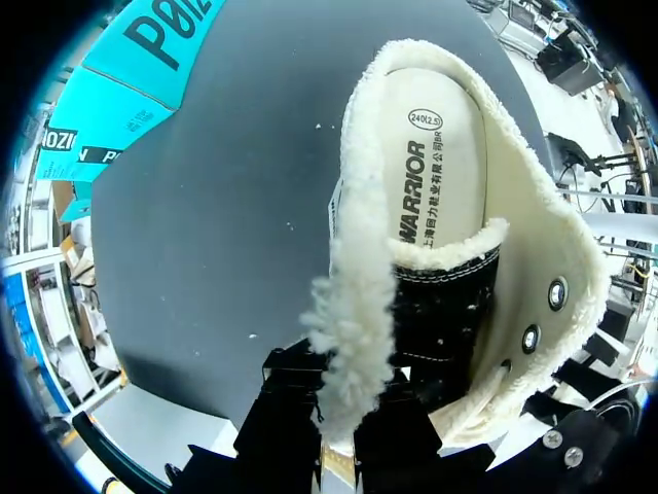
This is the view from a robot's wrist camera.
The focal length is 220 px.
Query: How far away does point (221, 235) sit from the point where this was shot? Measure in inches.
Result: I'd estimate 6.3 in.
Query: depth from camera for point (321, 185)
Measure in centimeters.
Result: Close to 15.1 cm.
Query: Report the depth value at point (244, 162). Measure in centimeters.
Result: About 15.2 cm.
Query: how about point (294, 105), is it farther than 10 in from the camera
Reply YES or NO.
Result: NO
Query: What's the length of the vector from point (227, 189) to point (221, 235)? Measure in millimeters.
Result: Just about 37 mm.
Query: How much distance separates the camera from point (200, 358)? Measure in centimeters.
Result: About 17.5 cm from the camera.
